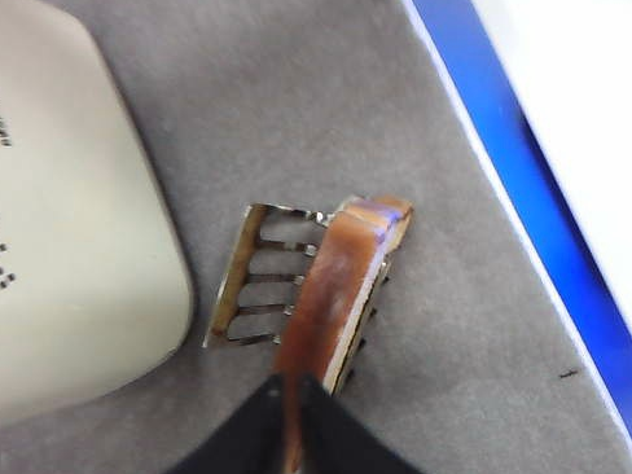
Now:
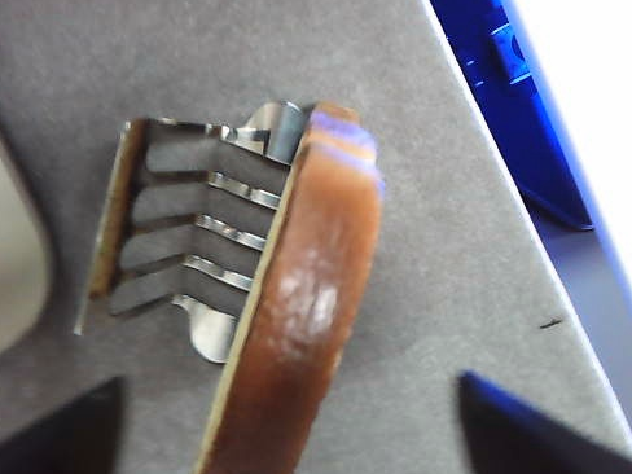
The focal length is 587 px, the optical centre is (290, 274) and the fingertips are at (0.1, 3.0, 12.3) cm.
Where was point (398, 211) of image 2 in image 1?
[444, 278]
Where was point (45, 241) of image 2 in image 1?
[191, 291]
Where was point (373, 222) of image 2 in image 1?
[373, 257]
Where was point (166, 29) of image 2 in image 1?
[286, 147]
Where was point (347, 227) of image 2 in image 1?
[355, 258]
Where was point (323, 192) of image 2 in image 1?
[339, 237]
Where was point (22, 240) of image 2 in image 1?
[175, 287]
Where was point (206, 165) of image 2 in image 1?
[305, 239]
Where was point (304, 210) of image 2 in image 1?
[326, 246]
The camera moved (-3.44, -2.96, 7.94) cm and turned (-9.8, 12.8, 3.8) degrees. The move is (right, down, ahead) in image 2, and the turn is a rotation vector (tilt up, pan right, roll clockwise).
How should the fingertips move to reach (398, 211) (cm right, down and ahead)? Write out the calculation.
In image 1: (444, 278)
Lens distortion: small
Without the rotation = (444, 278) rotated by (9.8, -12.8, -3.8) degrees = (307, 172)
Parallax in x = 307 - 398 = -91 px
Pixels from centre = 307 - 290 = 17 px
Depth = (focal length * move right - pixels from centre * move ahead) / parallax = (587 * (-3.44) - 17 * 7.94) / (-91) = (-2019.28 - 134.98) / (-91) = -2154.26 / (-91) = 23.7 cm
Right of the camera = (x - centre x) * depth / focal length = (398 - 290) * 23.7 / 587 = 4.4 cm
Down from the camera = (y - centre y) * depth / focal length = (211 - 274) * 23.7 / 587 = -2.5 cm
From the fingertips = (right, down, depth) - fingertips = (4.4, -2.5, 23.7) - (0.1, 3.0, 12.3) = (4.3, -5.5, 11.4) cm
Between the fingers? no
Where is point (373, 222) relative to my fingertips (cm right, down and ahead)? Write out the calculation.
In image 1: (373, 257)
Lens distortion: small
Without the rotation = (373, 257) rotated by (9.8, -12.8, -3.8) degrees = (237, 154)
Parallax in x = 237 - 373 = -136 px
Pixels from centre = 237 - 290 = -53 px
Depth = (focal length * move right - pixels from centre * move ahead) / parallax = (587 * (-3.44) - (-53) * 7.94) / (-136) = (-2019.28 - (-420.82)) / (-136) = -1598.46 / (-136) = 11.8 cm
Right of the camera = (x - centre x) * depth / focal length = (373 - 290) * 11.8 / 587 = 1.7 cm
Down from the camera = (y - centre y) * depth / focal length = (222 - 274) * 11.8 / 587 = -1.0 cm
From the fingertips = (right, down, depth) - fingertips = (1.7, -1.0, 11.8) - (0.1, 3.0, 12.3) = (1.6, -4.0, -0.5) cm
Between the fingers? no
